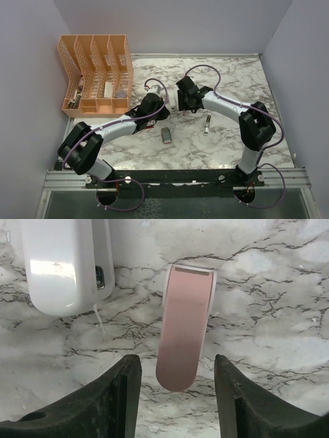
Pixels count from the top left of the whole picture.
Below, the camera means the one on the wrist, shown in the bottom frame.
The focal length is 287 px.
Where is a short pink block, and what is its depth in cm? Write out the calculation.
Pixel: (184, 327)
Endpoints: (162, 325), (205, 332)
Apparent size = √((205 − 162)² + (332 − 325)²) = 44 px
True size ≈ 2.2 cm
Distance from the camera = focal length × true size ÷ apparent size = 287 × 2.2 ÷ 44 = 14.4 cm
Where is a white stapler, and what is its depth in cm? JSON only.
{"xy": [63, 237], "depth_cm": 12.5}
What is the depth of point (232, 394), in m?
0.09
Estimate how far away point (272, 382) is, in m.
0.20
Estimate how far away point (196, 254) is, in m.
0.17
